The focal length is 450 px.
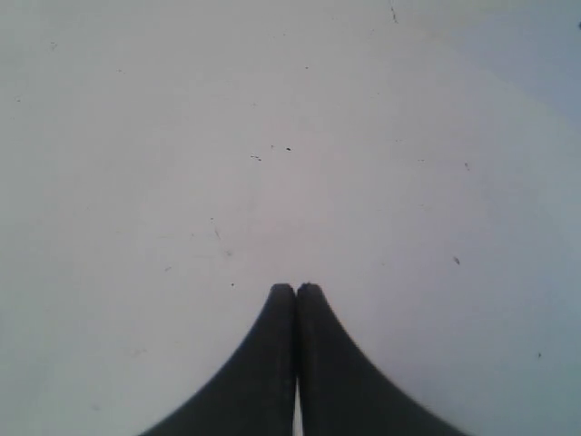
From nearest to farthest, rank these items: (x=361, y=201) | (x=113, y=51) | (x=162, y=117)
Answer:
1. (x=361, y=201)
2. (x=162, y=117)
3. (x=113, y=51)

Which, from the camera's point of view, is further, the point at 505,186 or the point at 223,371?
the point at 505,186

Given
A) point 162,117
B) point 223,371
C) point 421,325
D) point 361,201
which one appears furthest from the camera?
point 162,117

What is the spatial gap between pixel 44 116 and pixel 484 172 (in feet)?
1.075

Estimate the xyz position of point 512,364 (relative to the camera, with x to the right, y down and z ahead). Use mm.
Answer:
(106, 79, 215)

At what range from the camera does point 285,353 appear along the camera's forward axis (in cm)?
8.3

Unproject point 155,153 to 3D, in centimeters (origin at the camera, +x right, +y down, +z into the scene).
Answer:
(-9.6, -3.2, 32.0)

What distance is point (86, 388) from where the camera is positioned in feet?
0.717

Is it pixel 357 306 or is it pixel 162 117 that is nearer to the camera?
pixel 357 306

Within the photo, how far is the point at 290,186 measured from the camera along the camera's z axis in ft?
0.962

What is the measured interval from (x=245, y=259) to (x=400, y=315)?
0.091 meters

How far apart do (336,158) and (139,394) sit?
18.5cm

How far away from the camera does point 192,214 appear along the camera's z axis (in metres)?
0.282

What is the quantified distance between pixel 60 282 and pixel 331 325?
0.215 meters

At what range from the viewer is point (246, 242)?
0.267 metres

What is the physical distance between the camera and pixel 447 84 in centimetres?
35.5

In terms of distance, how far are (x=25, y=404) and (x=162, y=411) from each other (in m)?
0.067

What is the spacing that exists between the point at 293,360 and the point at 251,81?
1.023 ft

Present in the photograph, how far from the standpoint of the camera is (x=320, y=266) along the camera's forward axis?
254 millimetres

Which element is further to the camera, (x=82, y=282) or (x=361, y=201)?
(x=361, y=201)

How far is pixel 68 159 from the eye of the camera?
320 mm

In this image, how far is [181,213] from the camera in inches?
11.17

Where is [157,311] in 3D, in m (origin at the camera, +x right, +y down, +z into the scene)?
(-0.071, 0.061, 0.242)
